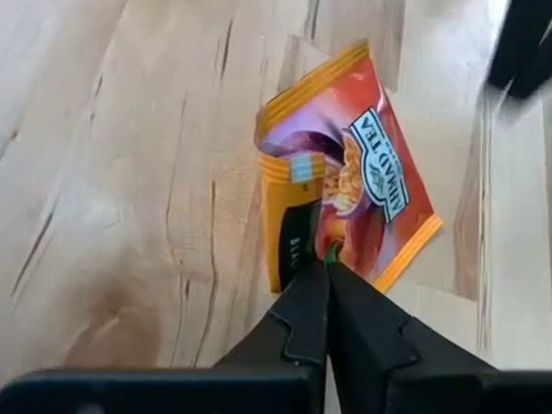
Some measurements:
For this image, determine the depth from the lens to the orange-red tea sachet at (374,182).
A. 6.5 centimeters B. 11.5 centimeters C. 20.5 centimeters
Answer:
B.
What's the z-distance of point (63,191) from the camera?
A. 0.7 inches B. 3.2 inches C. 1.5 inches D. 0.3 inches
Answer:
B.
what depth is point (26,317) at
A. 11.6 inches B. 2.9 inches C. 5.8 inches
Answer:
B.
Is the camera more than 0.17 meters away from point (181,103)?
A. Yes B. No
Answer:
B.
